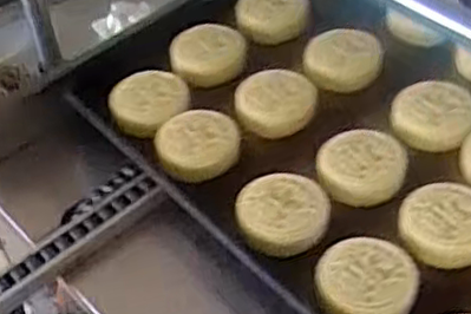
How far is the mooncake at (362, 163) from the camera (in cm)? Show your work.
Opposite edges: (316, 168), (408, 168)
Physical span ≈ 7.9 cm
Span in pixels = 408 − 316 = 92 px
Focal length ≈ 780 px
Depth = focal length × physical span / span in pixels = 780 × 7.9 / 92 = 67.0 cm
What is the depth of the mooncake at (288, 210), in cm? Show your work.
Opposite edges: (234, 215), (330, 215)
Physical span ≈ 7.8 cm
Span in pixels = 330 − 234 = 96 px
Depth = focal length × physical span / span in pixels = 780 × 7.8 / 96 = 63.4 cm
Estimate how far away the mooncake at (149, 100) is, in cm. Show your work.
Opposite edges: (116, 124), (178, 76)
Physical span ≈ 7.3 cm
Span in pixels = √((178 − 116)² + (124 − 76)²) = 78 px
Depth = focal length × physical span / span in pixels = 780 × 7.3 / 78 = 73.0 cm
